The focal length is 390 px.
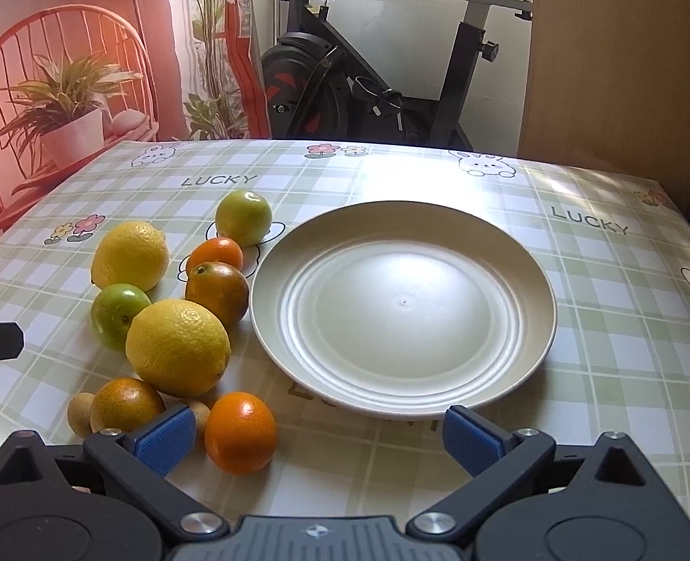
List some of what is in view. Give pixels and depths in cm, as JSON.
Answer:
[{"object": "big lemon", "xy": [178, 347], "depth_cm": 18.7}, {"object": "orange", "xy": [241, 431], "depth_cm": 16.4}, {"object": "plate", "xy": [506, 257], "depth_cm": 27.4}]

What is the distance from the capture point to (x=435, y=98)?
127.5 centimetres

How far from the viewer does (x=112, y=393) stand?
6.75 inches

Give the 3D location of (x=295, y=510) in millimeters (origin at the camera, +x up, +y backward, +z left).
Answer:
(-108, -164, 22)

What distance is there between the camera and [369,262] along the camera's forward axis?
0.970ft

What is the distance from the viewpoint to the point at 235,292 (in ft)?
0.784

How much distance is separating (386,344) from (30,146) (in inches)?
28.87

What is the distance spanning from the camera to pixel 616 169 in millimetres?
493

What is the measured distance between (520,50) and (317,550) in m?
1.351

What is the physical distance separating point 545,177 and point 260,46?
1.189 m

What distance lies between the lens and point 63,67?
535mm

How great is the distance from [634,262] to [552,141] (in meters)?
0.331

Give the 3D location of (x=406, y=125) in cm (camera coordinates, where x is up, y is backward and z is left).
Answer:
(43.6, -105.3, -17.5)

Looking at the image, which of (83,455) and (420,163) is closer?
(83,455)

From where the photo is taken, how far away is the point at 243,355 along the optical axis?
0.238m

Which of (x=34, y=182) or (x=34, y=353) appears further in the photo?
(x=34, y=182)

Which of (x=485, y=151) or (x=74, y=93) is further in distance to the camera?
(x=485, y=151)

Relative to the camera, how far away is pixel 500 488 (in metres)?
0.064
